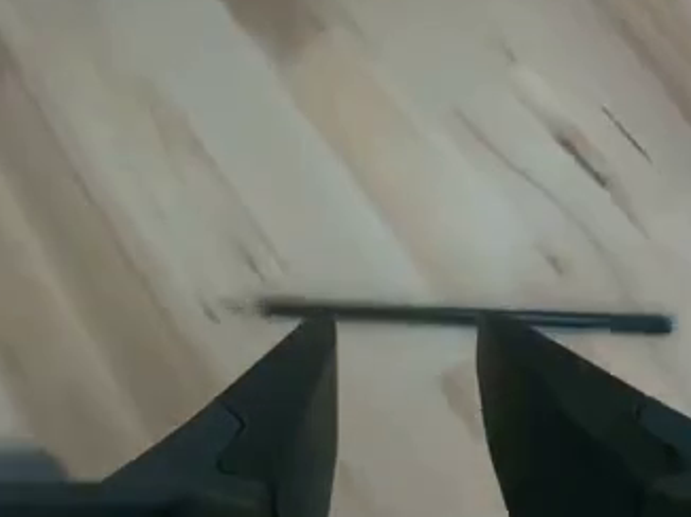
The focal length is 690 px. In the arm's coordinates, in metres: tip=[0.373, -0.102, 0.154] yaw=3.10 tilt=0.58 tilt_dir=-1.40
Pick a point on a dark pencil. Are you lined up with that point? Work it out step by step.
Dark pencil: pixel (643, 323)
Where the gripper would land: (427, 349)
Gap right in the picture ≈ 0.084 m
Gap up in the picture ≈ 0.009 m
Picture right, in the arm's axes = (cos(yaw), sin(yaw)) = (cos(3.10), sin(3.10)) = (-0.999, 0.042)
Picture up, in the arm's axes = (-sin(yaw), cos(yaw)) = (-0.042, -0.999)
Move = gap right · picture right + gap up · picture up = 0.084 · (-0.999, 0.042) + 0.009 · (-0.042, -0.999) = (-0.084, -0.005) m
New position = tip + move = (0.373, -0.102) + (-0.084, -0.005) = (0.289, -0.107) m
Length of the move = √((-0.084)² + (-0.005)²) = 0.084 m
Lined up (within 0.02 m)? 0.084 ≥ 0.02, so no
